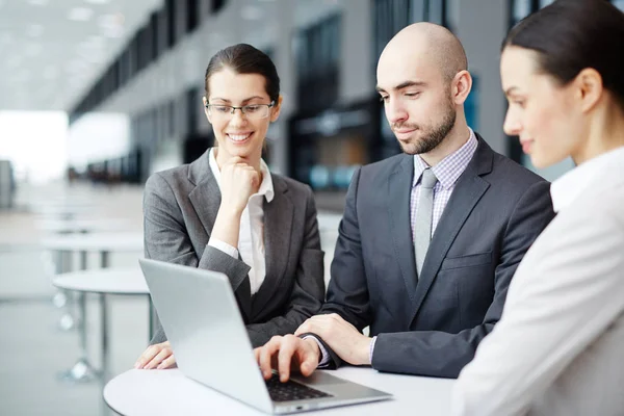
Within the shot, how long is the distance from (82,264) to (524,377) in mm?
5970

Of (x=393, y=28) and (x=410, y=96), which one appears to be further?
(x=393, y=28)

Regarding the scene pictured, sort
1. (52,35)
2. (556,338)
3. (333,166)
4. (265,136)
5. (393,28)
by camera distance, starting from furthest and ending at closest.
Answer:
(52,35) > (333,166) > (393,28) > (265,136) > (556,338)

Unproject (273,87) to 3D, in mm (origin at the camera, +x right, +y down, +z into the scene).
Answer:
(-118, -363, 2287)

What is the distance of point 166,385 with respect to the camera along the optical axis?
5.09 ft

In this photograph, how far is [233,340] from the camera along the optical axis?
4.17 ft

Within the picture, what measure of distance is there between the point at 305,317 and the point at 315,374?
0.59 meters

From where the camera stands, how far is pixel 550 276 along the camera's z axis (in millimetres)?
1104

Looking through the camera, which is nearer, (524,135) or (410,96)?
(524,135)

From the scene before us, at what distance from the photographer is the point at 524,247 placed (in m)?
1.80

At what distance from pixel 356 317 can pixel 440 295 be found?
0.30m

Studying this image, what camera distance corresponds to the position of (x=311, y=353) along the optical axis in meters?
1.60

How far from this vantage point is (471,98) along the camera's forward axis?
21.2 feet

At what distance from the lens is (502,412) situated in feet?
3.82

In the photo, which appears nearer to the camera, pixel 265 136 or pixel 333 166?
pixel 265 136

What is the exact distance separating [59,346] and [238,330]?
501 cm

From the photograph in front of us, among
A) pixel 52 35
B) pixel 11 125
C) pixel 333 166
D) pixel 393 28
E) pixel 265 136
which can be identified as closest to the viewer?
pixel 265 136

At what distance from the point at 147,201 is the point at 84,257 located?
4256 millimetres

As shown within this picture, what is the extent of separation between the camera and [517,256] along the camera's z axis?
180cm

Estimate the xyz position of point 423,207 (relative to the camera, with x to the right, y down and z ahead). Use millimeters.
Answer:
(297, -1, 2010)

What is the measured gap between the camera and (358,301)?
2115mm

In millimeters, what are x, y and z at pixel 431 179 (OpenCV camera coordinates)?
(318, -76, 2023)

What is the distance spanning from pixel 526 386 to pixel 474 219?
0.80 metres
